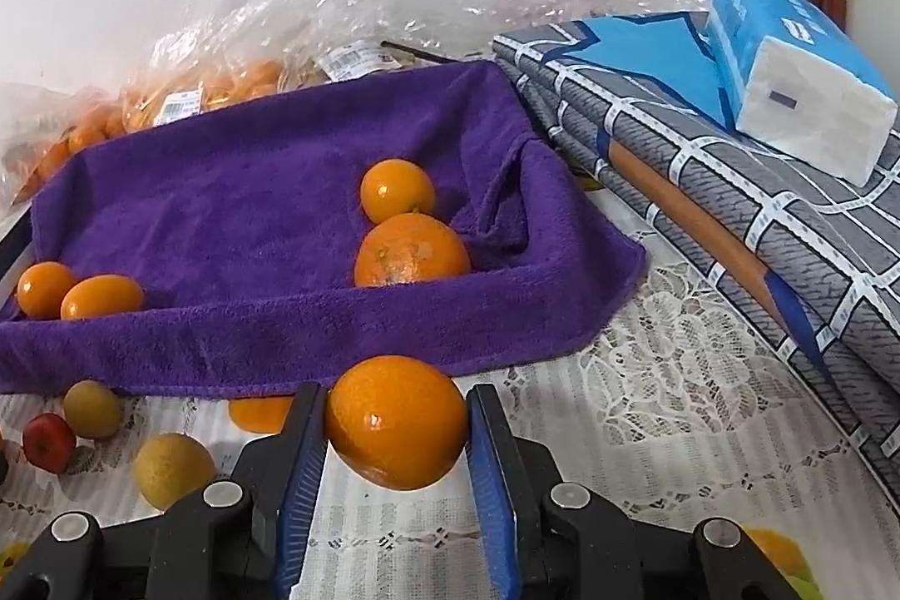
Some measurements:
Width of the orange seen at (393, 413) please. Give it in inches. Just the number. 1.2
Which lies at a shorter distance from the camera: the purple towel or the tissue pack? tissue pack
Checking: how far is the red fruit from my camera right now, in inches? Just the number. 6.3
